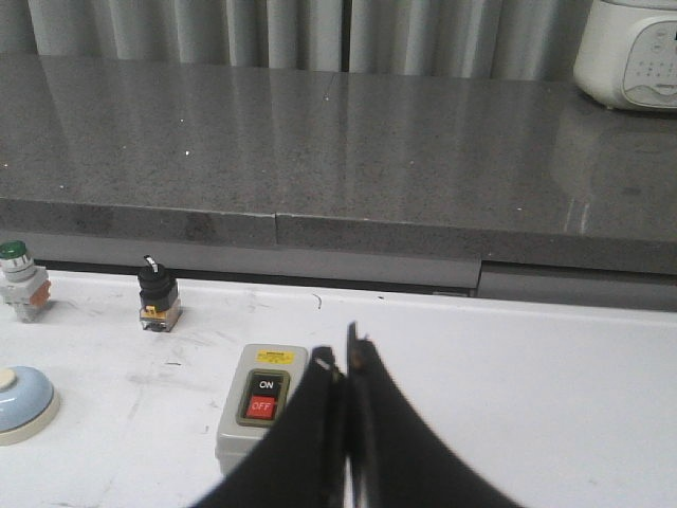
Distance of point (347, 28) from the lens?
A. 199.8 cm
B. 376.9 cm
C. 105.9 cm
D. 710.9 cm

C.

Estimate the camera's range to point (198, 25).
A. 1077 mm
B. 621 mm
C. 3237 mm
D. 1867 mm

A.

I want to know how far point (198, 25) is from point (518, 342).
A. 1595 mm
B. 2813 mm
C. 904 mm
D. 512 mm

C.

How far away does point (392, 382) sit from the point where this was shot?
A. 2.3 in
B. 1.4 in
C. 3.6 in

C.

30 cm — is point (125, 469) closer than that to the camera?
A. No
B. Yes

A.

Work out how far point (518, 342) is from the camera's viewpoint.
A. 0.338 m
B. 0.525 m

B.

